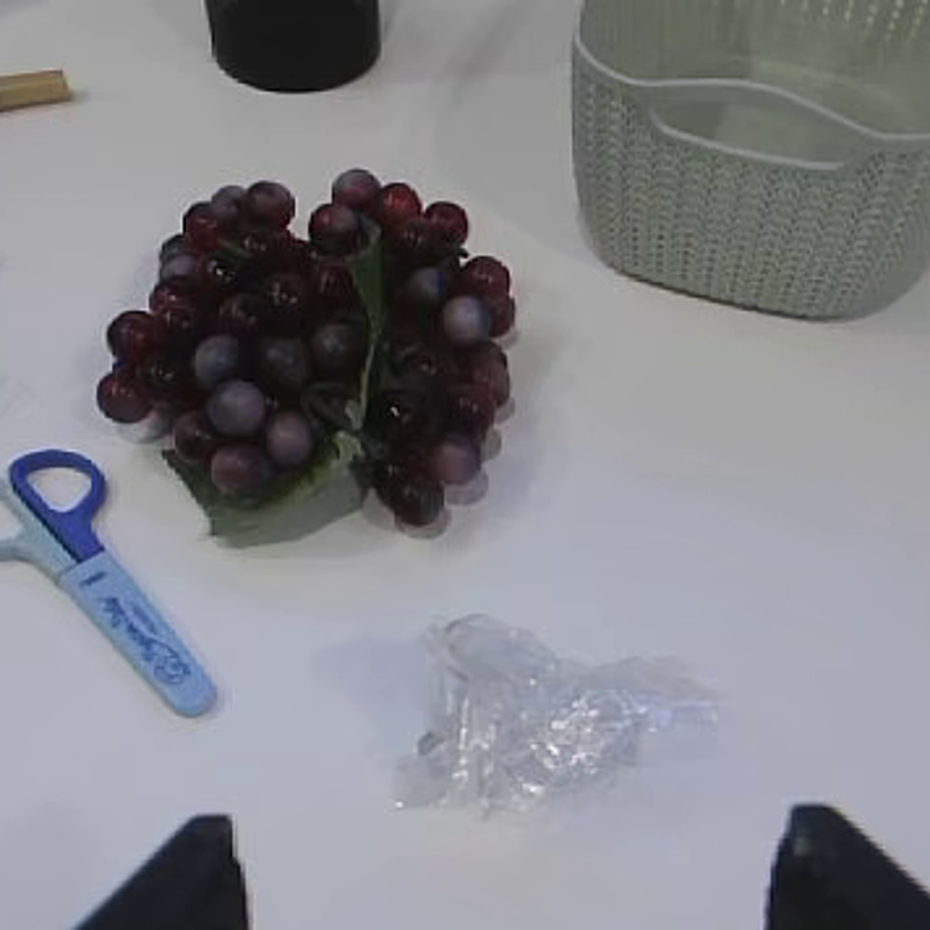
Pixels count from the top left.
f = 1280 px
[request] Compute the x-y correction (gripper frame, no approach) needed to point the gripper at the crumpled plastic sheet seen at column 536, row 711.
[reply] Right by 14 millimetres and down by 124 millimetres.
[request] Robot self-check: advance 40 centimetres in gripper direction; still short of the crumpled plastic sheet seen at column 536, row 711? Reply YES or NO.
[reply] NO.
